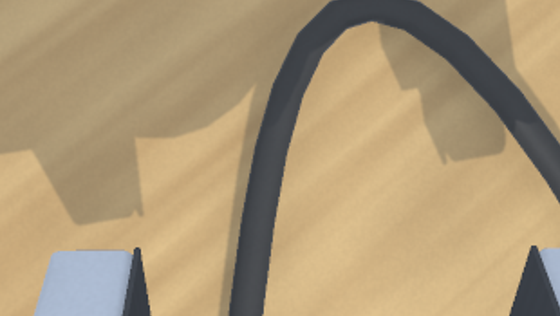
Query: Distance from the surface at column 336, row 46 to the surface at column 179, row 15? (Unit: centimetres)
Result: 3.2 cm
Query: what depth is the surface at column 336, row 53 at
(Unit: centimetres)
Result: 14.7 cm
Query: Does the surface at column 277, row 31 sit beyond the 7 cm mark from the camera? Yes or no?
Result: yes
